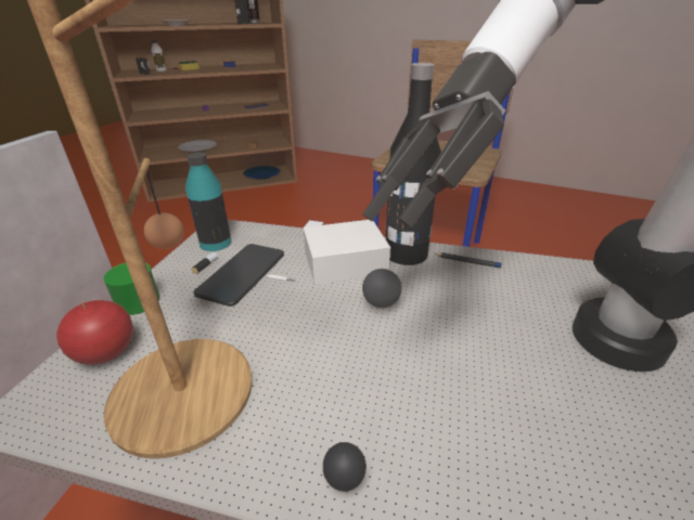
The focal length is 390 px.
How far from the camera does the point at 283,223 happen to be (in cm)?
208.2

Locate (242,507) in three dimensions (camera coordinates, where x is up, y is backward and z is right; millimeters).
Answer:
(-217, -345, -92)

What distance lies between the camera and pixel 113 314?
18.39 inches

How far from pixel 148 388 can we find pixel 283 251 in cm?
31.6

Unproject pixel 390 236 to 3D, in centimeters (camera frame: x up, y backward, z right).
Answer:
(3.9, -65.0, 7.3)

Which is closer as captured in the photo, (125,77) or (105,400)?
(105,400)

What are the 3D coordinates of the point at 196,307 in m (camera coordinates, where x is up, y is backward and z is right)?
(-0.069, -0.575, -0.220)

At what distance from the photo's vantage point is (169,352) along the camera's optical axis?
15.82 inches

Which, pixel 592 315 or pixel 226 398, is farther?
pixel 592 315

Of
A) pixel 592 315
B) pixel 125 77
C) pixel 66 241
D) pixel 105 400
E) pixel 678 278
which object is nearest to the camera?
pixel 678 278

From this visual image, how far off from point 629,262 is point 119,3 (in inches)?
20.04

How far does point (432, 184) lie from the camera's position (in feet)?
0.99

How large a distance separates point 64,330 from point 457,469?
1.463 ft

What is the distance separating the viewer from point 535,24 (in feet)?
1.09

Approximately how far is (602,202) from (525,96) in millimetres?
760

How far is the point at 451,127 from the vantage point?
368 millimetres

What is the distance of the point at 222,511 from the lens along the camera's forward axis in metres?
0.34

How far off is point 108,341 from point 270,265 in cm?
26.0

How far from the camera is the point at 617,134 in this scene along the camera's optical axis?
221.3 cm

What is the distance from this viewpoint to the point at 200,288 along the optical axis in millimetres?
598

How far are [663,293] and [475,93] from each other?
0.948ft

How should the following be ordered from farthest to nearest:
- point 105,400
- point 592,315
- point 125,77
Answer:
1. point 125,77
2. point 592,315
3. point 105,400

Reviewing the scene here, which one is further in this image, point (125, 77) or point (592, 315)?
point (125, 77)
